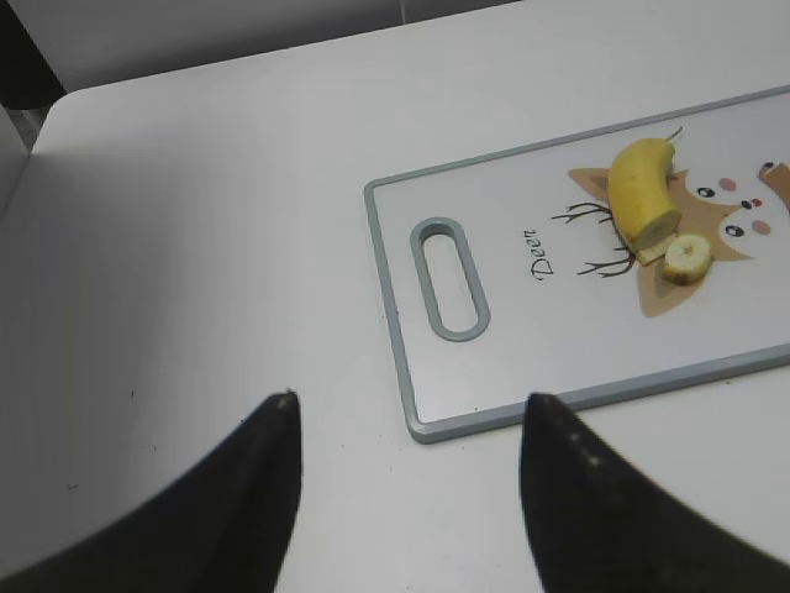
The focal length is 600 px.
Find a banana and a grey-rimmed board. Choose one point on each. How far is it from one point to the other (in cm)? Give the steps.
Banana: pixel (689, 256), depth ≈ 37.8 cm
Grey-rimmed board: pixel (565, 330), depth ≈ 37.0 cm
Difference in the image plane ≈ 9.0 cm
Depth difference = 37.8 - 37.0 = 0.8 cm
Straight-line distance = √(difference in the image plane² + depth difference²) = √(9.0² + 0.8²) = 9.0 cm
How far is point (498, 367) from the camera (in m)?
0.36
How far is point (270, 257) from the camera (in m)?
0.45
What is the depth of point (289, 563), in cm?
31.2
